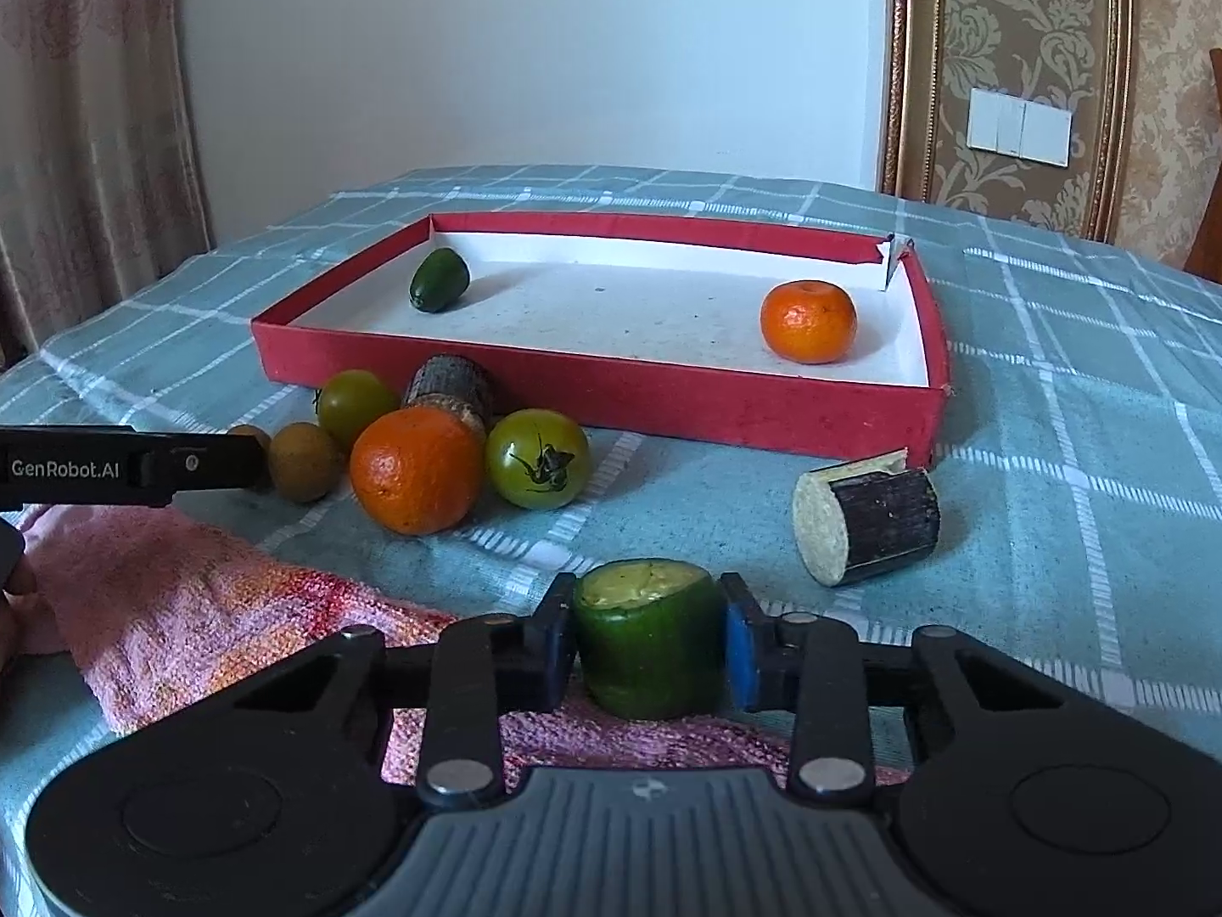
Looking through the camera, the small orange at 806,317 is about 26.7 cm away.
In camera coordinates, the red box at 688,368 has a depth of 21.4 cm.
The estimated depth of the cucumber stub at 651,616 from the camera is 12.5 cm.
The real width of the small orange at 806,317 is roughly 4.3 cm.
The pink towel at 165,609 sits 13.7 cm from the camera.
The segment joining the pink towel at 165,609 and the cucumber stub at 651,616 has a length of 13.9 cm.
